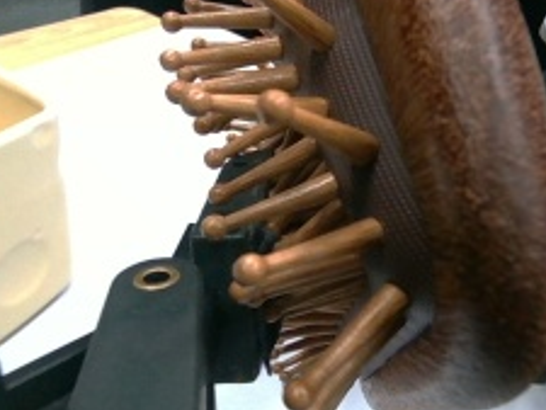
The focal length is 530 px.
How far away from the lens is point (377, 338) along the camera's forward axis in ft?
0.247

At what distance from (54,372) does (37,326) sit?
221mm

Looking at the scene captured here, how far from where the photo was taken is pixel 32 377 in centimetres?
7.2

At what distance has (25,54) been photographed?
0.526m

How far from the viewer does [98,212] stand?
345mm

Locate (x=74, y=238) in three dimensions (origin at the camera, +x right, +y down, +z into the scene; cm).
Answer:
(-11.7, 2.0, 32.4)

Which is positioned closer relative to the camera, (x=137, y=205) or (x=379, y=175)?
(x=379, y=175)

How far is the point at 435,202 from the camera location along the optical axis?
6.0 centimetres

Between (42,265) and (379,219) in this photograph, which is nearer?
(379,219)

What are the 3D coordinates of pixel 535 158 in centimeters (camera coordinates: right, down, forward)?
(2.9, -0.5, 5.5)

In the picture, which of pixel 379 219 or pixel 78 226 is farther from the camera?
pixel 78 226

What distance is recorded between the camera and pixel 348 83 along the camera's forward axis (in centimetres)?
7.6

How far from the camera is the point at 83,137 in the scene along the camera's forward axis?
40.7 cm

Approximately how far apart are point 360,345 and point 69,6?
245.1cm

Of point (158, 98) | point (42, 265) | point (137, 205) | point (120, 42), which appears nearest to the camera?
point (42, 265)

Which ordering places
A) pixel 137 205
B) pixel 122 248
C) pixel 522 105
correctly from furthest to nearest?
pixel 137 205 > pixel 122 248 > pixel 522 105

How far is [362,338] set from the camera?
0.075 m

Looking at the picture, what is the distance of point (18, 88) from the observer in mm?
238

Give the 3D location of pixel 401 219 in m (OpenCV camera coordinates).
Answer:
(0.018, 0.002, 0.071)

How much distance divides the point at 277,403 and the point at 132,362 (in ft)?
0.694

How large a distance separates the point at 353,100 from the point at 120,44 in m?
0.511

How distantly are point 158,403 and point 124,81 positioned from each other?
459mm

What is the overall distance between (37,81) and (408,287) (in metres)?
0.459
